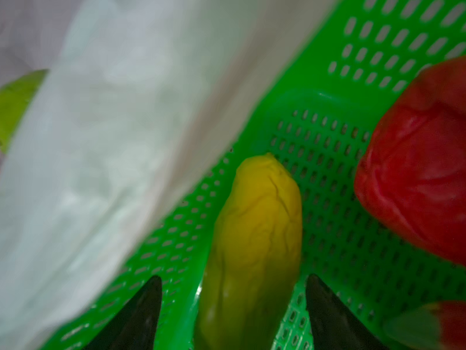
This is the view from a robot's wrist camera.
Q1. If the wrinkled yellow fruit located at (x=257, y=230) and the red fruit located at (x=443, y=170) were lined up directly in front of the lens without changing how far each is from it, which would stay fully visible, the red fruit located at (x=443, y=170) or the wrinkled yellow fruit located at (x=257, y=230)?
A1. the red fruit

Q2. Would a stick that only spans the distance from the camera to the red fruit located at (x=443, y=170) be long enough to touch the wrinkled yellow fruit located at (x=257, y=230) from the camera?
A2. no

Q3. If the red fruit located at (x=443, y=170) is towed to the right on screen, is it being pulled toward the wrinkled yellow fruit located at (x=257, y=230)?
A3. no

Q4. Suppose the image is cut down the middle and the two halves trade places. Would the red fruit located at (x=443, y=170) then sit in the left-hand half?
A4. yes

